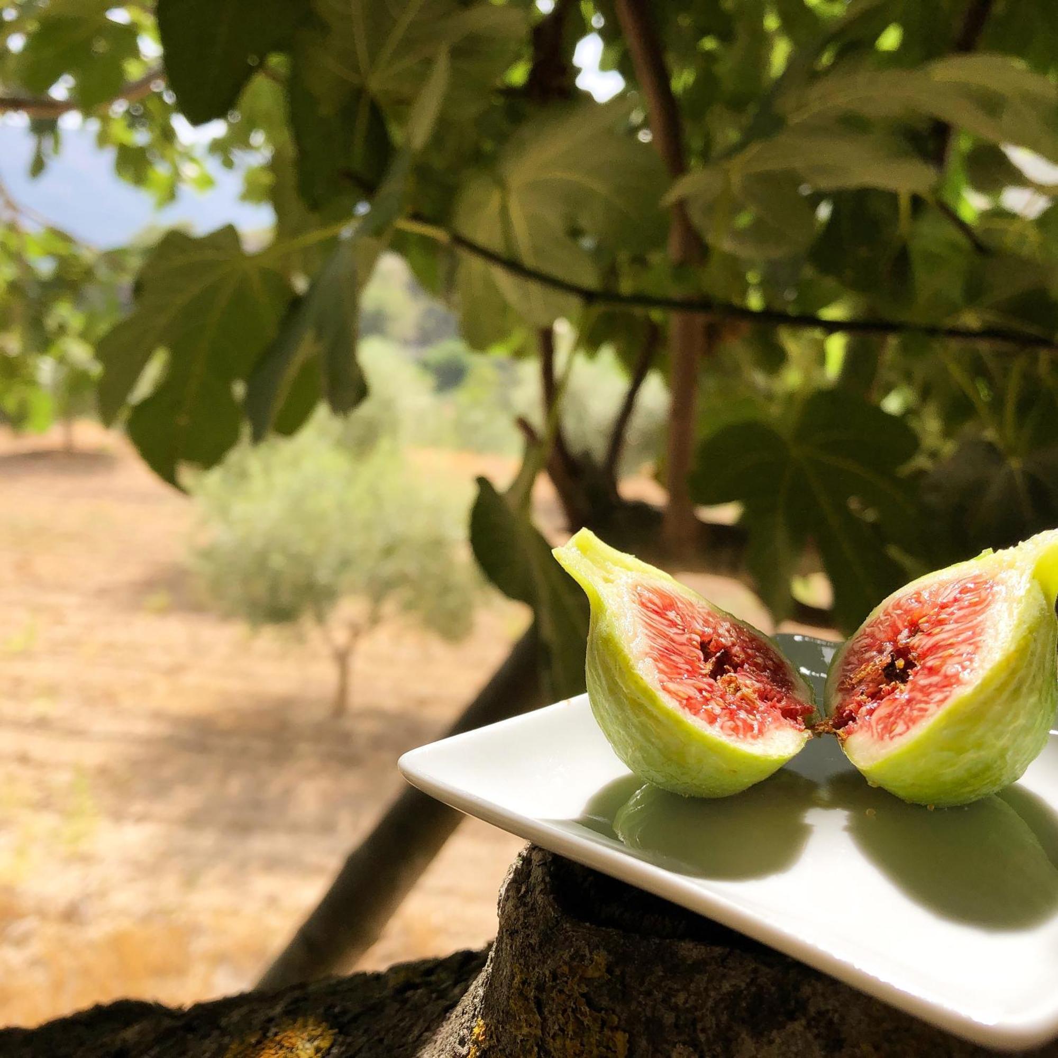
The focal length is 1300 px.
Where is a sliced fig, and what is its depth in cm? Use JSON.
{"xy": [683, 679], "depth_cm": 26.6}
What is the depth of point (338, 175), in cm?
36.7
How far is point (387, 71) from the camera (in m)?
0.357
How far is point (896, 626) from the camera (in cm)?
28.2
